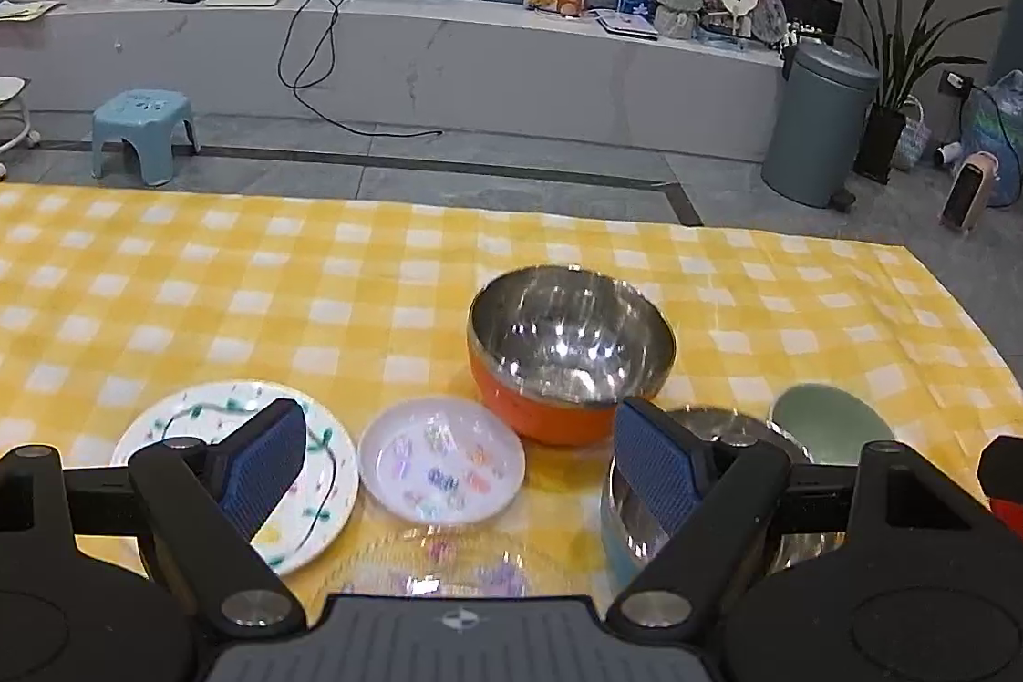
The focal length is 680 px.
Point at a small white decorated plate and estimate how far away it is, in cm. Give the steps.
Location: (437, 459)
Edge pixels: (359, 461), (524, 461)
Size in the image = 524 - 359 = 165 px
True size: about 9.9 cm
Distance = focal length * true size / size in the image = 680 * 9.9 / 165 = 40.8 cm
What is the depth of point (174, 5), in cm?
163.6
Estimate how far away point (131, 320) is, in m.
0.477
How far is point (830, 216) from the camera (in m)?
1.633
